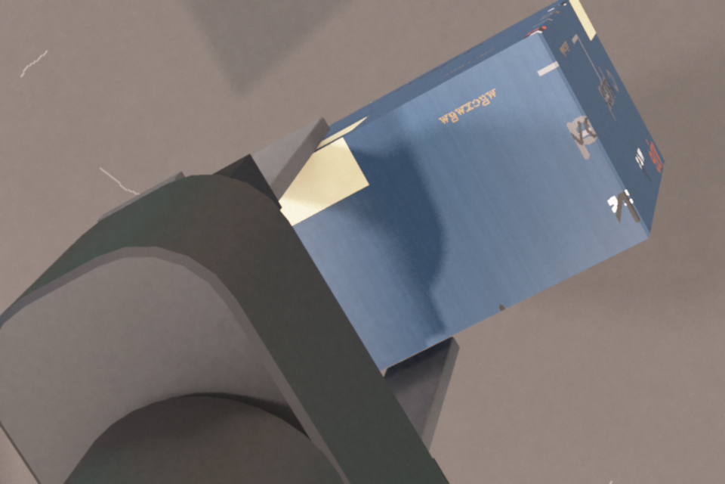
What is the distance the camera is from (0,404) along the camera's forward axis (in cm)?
33.1

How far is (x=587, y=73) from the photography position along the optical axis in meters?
0.476

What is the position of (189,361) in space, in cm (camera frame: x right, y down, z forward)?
(-3.2, 2.2, 32.2)

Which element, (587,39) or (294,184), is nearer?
(294,184)

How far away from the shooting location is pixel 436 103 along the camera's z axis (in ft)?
1.464

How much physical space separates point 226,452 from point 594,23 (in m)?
0.458

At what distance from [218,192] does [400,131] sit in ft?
0.351

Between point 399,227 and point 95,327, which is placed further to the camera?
point 399,227

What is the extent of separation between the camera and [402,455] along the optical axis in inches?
14.12

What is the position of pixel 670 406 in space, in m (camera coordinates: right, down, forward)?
(0.125, 0.066, 0.706)

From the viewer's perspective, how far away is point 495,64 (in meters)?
0.441

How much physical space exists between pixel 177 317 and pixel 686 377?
1.391 ft

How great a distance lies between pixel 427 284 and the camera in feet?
1.504

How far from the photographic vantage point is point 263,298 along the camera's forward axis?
0.330 m

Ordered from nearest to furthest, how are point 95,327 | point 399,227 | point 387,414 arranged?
point 95,327 → point 387,414 → point 399,227

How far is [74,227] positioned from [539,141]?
311 millimetres

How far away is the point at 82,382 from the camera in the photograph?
1.072 feet

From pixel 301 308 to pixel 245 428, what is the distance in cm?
4.2

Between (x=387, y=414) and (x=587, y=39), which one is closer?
(x=387, y=414)

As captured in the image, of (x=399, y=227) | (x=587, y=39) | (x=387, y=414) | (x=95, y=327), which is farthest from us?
(x=587, y=39)

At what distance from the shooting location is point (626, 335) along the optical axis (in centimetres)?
70.9

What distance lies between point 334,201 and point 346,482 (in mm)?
144

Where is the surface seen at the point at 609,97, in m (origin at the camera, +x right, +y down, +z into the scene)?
(0.070, -0.041, 0.492)
